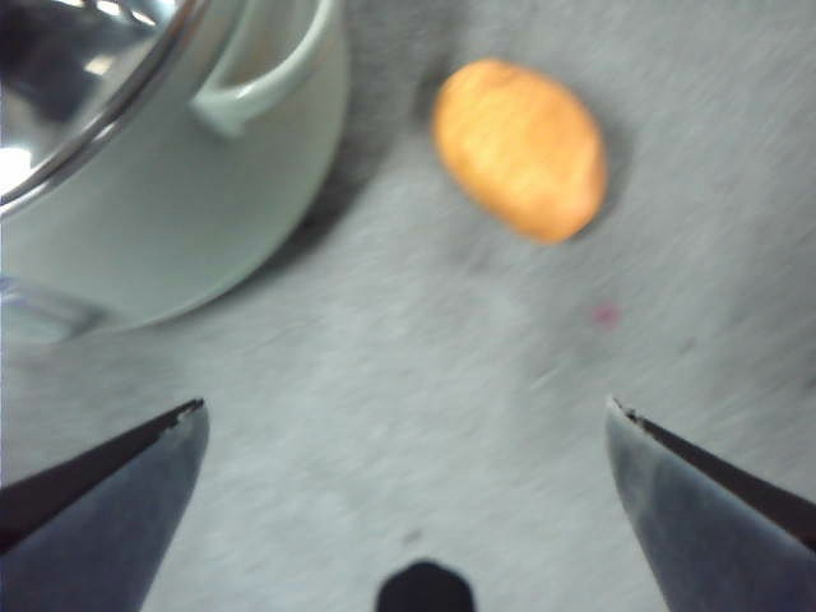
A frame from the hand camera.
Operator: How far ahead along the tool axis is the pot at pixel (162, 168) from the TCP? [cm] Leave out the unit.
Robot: 9
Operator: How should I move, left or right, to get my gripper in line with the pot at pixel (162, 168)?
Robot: left
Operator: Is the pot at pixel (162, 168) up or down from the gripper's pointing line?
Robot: up
